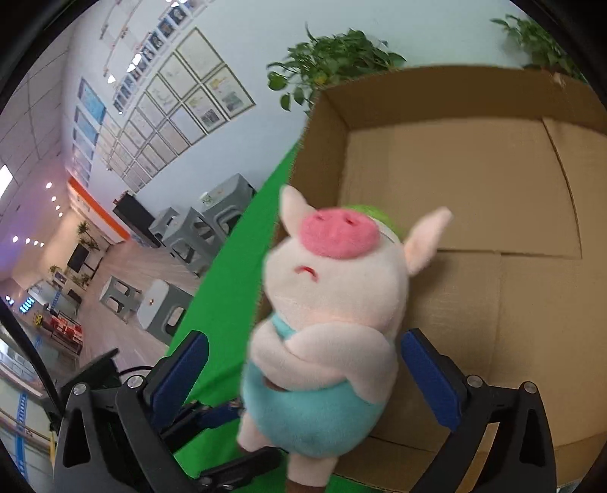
I'd like to know which is nearer the camera: point (114, 165) or point (258, 223).
point (258, 223)
How far back from the lens is point (124, 149)? In feet, please. Just the number.
6.0
What distance is point (119, 317) from the camera at? In feet, please. Just the number.
7.7
Report the depth value at point (151, 273). In feet, please. Just the number.
8.0
